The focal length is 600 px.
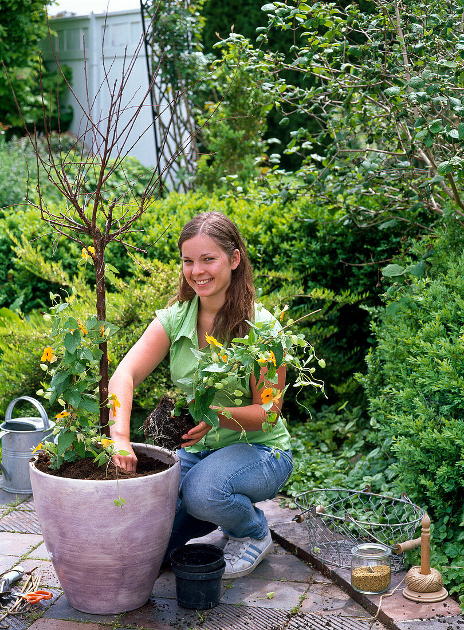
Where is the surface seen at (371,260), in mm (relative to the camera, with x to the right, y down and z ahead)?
(864, -335, 3740)

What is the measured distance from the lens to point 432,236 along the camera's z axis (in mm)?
3336

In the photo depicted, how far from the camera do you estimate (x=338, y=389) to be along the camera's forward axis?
374 cm

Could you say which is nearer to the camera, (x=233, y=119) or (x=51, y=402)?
(x=51, y=402)

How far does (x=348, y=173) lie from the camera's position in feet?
11.1

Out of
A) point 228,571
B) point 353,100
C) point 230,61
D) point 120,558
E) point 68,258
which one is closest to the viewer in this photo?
point 120,558

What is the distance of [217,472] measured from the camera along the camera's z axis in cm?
227

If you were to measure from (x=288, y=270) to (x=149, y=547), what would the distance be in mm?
2145

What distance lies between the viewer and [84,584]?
2025mm

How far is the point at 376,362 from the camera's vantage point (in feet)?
9.95

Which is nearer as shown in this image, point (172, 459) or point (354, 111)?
point (172, 459)

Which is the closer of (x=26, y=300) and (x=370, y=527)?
(x=370, y=527)

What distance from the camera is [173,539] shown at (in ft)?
8.01

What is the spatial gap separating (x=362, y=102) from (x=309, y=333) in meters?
1.34

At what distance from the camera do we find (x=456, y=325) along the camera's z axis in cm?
248

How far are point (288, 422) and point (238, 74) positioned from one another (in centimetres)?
367

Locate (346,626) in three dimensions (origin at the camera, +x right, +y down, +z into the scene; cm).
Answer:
(39, 105, 204)

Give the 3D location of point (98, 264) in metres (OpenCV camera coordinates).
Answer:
(-0.46, -0.17, 2.07)

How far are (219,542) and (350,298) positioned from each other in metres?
1.66

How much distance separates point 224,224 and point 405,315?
102 centimetres

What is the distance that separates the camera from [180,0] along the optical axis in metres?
6.59

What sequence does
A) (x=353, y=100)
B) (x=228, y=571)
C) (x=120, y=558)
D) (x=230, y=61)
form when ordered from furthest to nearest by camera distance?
(x=230, y=61) > (x=353, y=100) > (x=228, y=571) > (x=120, y=558)

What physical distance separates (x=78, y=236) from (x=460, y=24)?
235 cm
